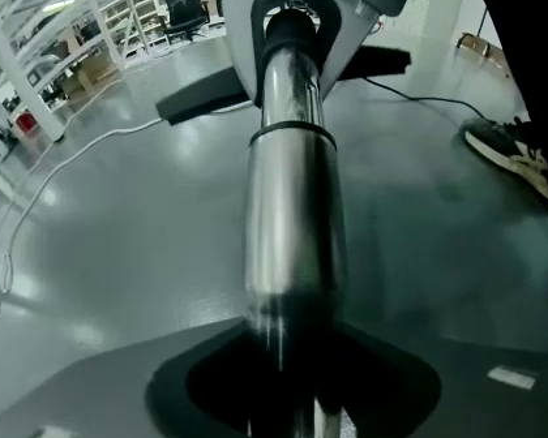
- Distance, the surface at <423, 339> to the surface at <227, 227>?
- 26.5 centimetres
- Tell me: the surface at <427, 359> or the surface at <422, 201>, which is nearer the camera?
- the surface at <427, 359>
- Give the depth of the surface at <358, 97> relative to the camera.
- 40.6 centimetres
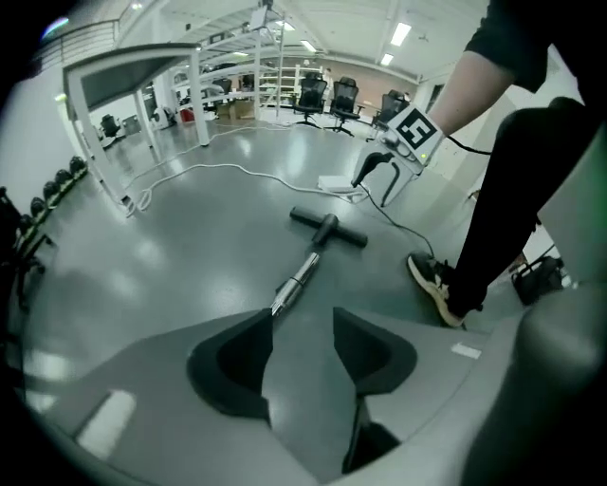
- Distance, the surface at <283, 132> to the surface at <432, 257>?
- 147.1 centimetres
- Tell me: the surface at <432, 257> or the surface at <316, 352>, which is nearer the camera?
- the surface at <316, 352>
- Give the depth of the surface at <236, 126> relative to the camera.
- 125.1 centimetres
